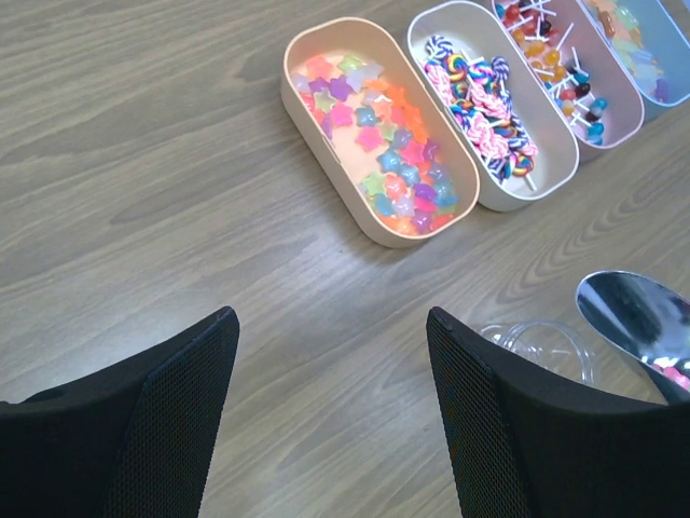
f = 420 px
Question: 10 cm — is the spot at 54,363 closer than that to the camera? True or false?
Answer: False

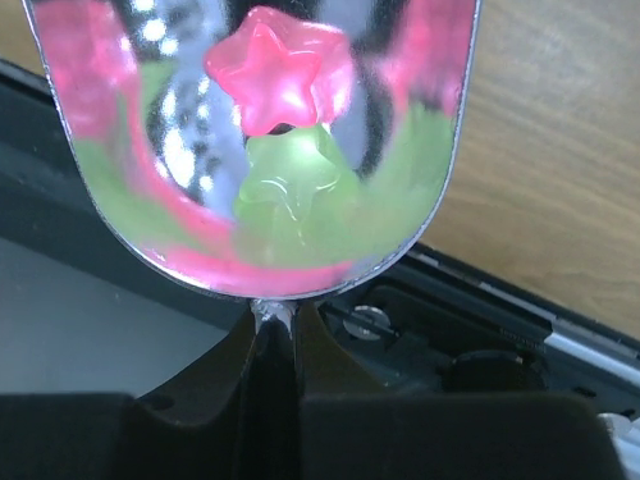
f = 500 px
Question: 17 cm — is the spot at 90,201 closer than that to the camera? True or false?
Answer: False

